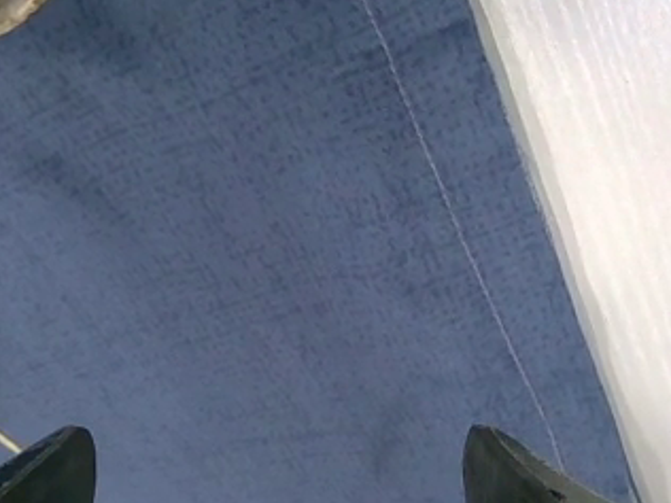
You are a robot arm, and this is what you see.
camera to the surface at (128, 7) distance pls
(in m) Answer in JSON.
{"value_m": 0.201}
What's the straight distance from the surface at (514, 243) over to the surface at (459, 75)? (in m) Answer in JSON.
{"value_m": 0.050}
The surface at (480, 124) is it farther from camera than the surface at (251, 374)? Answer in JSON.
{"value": false}
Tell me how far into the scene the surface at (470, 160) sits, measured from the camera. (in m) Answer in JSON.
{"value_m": 0.211}
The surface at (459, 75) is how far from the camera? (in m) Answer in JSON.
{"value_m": 0.198}
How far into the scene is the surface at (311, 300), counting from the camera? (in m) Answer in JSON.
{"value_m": 0.247}
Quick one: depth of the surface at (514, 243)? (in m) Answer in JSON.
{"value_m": 0.223}
